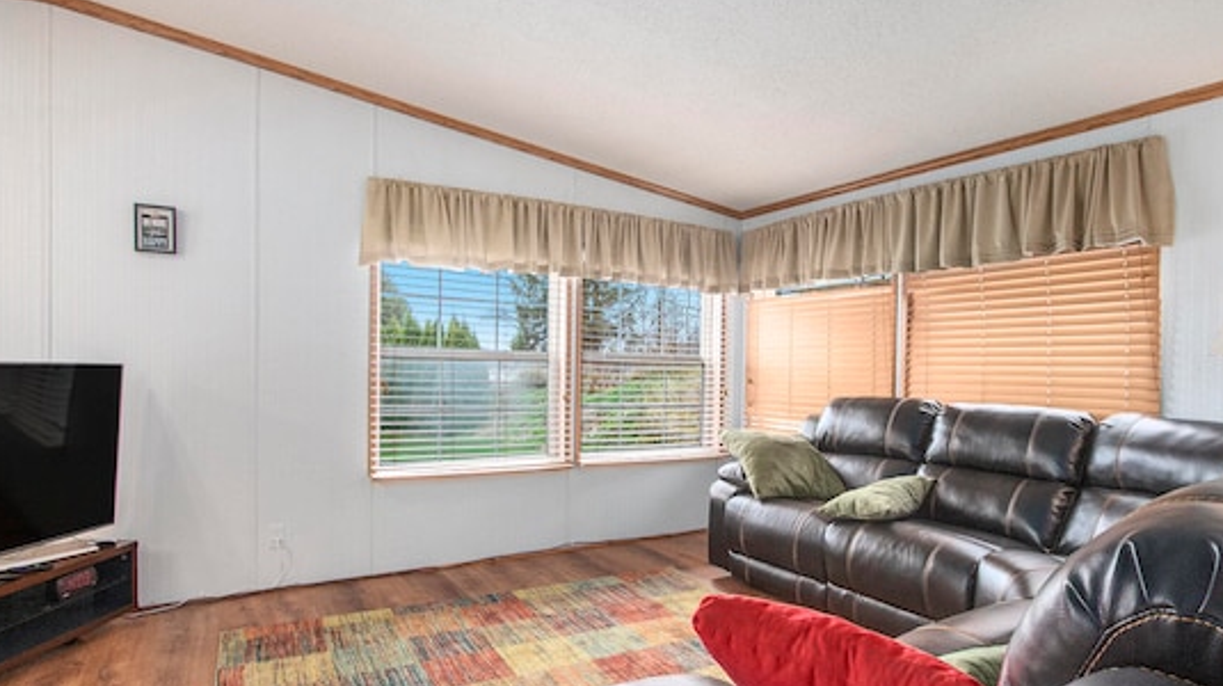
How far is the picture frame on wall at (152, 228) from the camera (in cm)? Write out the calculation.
Endpoints: (155, 204), (155, 254)
Actual size ≈ 23.3 cm
Apparent size = 254 - 204 = 50 px
Focal length ≈ 700 px
Depth = focal length × actual size / apparent size = 700 × 23.3 / 50 = 326.2 cm
